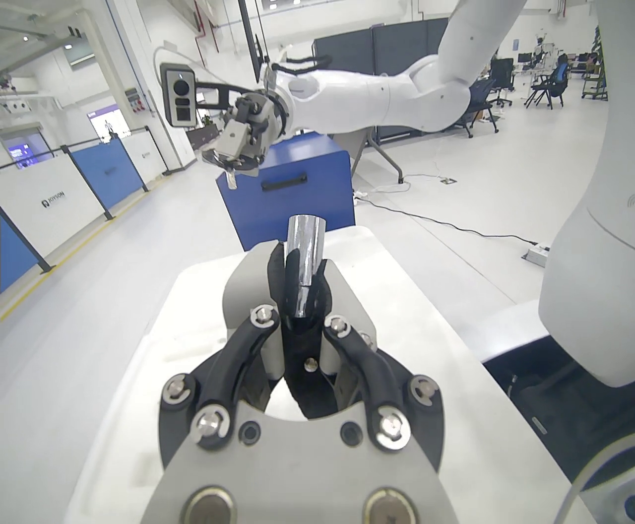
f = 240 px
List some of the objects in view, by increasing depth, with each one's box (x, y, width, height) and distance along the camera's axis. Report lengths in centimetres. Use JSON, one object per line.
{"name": "blue box", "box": [216, 132, 139, 119], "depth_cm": 70.6}
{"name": "white power strip", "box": [522, 244, 28, 23], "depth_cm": 122.1}
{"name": "dark gray partition", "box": [426, 18, 22, 37], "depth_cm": 308.0}
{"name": "dark gray partition", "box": [372, 20, 57, 119], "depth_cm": 324.2}
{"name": "dark gray partition", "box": [313, 29, 62, 45], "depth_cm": 331.9}
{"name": "office chair", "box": [457, 78, 42, 60], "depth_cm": 337.9}
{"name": "blue barrier panel", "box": [71, 139, 71, 69], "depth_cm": 390.8}
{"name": "display screen", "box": [87, 104, 43, 38], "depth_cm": 453.5}
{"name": "office chair", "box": [517, 53, 16, 18], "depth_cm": 468.6}
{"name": "white barrier panel", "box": [122, 132, 45, 52], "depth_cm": 491.9}

